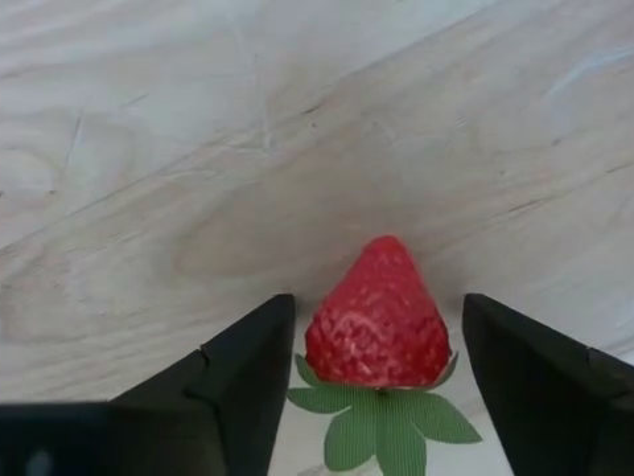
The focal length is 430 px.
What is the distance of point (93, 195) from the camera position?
10.5 cm

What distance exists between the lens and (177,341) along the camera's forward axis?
0.115 meters

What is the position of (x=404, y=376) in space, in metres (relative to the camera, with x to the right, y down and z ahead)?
(0.019, 0.030, 0.091)

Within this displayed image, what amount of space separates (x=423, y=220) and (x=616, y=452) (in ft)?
0.205

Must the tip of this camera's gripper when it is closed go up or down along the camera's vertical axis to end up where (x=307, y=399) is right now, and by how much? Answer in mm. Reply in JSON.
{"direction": "down", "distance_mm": 25}

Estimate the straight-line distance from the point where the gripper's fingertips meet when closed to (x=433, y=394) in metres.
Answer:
0.030

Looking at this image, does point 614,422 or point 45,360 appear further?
point 45,360

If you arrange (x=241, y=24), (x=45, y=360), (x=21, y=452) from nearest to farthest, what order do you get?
(x=21, y=452) < (x=241, y=24) < (x=45, y=360)

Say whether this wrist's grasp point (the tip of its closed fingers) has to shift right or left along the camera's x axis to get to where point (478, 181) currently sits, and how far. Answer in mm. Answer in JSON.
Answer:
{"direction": "right", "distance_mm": 22}

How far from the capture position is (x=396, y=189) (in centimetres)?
10.2

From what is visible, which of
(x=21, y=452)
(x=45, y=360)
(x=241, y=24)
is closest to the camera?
(x=21, y=452)

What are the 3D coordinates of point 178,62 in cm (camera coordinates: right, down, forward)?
(-3.0, -3.9, 9.6)

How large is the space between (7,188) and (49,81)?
0.028 metres

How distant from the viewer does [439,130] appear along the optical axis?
0.323ft

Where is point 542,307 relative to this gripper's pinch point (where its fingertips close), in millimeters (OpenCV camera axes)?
(43, -2, 1)

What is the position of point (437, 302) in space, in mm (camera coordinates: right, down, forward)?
(32, 17, 110)

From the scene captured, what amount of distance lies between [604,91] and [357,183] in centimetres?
6.1

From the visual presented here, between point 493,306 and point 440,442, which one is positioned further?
point 440,442

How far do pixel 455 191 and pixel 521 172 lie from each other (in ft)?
0.054

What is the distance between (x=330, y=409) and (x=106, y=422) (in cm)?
9.0

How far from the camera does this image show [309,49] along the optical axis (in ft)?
0.310

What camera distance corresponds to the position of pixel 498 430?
85mm

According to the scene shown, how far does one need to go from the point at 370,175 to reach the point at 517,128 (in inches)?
1.42

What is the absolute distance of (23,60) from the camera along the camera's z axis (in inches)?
3.82

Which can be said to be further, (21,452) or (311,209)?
(311,209)

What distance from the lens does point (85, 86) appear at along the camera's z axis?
3.86 inches

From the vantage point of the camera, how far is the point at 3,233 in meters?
0.108
